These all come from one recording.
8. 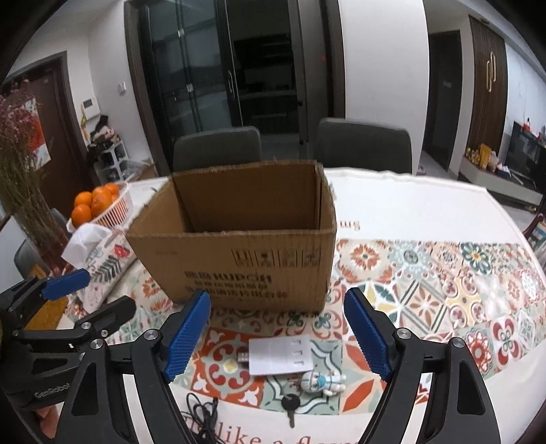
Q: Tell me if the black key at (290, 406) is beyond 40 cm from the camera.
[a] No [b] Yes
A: [a] No
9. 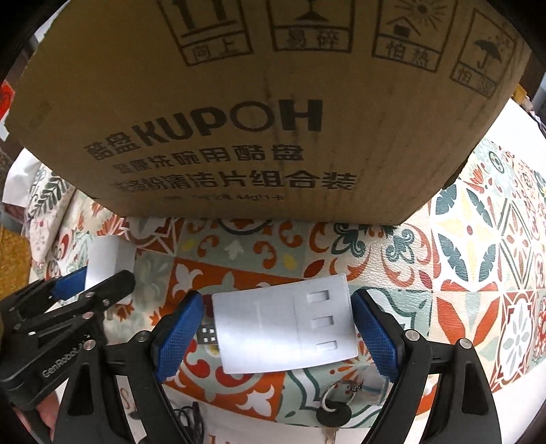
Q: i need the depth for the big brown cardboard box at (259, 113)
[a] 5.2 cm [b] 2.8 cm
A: [a] 5.2 cm
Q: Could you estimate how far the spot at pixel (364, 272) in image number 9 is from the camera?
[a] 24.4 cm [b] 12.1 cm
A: [b] 12.1 cm
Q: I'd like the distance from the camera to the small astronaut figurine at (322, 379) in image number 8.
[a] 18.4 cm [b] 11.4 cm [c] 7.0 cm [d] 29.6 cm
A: [a] 18.4 cm
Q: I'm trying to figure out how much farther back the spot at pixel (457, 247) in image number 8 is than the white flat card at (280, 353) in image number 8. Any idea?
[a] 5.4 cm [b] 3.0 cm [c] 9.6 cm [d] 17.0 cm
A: [c] 9.6 cm
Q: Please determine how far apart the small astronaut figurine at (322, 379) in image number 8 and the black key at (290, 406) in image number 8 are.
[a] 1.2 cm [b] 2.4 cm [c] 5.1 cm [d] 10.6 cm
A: [c] 5.1 cm
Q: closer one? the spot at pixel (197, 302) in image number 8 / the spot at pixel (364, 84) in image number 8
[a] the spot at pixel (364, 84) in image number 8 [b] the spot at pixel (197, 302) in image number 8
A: [b] the spot at pixel (197, 302) in image number 8
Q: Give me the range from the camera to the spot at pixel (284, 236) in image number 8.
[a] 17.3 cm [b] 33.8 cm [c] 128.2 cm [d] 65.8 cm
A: [a] 17.3 cm
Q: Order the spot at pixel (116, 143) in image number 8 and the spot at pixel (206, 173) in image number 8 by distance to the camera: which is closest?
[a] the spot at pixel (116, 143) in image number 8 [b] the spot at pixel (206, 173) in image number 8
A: [b] the spot at pixel (206, 173) in image number 8
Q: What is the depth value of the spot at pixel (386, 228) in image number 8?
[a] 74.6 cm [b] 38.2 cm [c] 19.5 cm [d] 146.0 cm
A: [b] 38.2 cm
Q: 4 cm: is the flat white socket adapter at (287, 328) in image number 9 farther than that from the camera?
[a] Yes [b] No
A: [a] Yes
